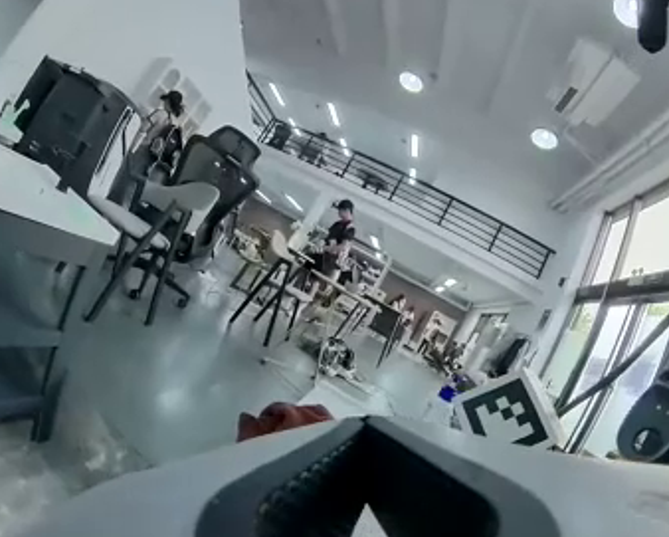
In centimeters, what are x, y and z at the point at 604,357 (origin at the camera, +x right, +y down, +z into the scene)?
(367.5, 123.4, 308.8)

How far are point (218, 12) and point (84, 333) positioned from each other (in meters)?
4.09

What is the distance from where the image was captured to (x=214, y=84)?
3689 mm

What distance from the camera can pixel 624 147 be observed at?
3.26m

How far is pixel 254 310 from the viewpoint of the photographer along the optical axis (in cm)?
294.1

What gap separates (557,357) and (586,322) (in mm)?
796

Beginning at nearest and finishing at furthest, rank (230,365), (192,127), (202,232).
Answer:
(230,365) → (202,232) → (192,127)

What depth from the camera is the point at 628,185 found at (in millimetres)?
3512

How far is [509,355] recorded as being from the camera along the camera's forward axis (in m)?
4.70

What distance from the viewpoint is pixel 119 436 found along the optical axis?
687 mm

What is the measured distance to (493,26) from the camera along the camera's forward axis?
12.276ft

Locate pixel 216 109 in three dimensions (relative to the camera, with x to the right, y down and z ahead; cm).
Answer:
(-175.4, -232.2, 398.4)

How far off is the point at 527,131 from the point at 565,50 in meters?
2.05

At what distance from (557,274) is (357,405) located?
17.391 ft

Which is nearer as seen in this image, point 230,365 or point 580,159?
point 230,365

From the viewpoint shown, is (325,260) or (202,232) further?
(325,260)

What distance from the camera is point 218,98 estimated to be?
3.92 metres

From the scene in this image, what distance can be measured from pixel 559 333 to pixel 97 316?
5.99 m

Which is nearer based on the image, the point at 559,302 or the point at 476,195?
the point at 559,302

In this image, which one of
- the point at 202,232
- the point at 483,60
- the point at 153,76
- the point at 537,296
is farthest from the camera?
the point at 537,296

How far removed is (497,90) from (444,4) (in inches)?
75.19

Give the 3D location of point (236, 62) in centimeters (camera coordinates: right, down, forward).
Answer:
(-148.9, -304.3, 384.7)

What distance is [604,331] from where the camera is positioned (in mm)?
3332
